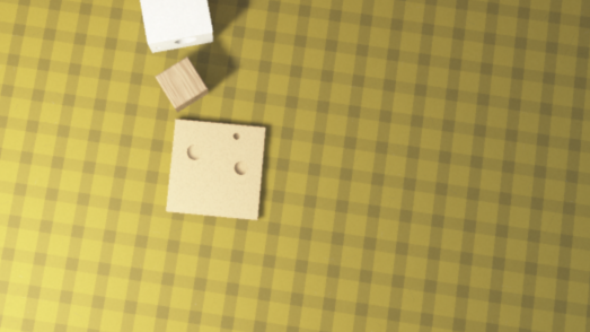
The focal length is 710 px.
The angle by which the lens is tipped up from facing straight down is 6°.
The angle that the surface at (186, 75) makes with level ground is 0°.
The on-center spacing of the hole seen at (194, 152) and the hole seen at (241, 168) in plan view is 5 cm.
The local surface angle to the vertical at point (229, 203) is 90°.
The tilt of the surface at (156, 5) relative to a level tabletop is 0°.
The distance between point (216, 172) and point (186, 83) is 10 cm.
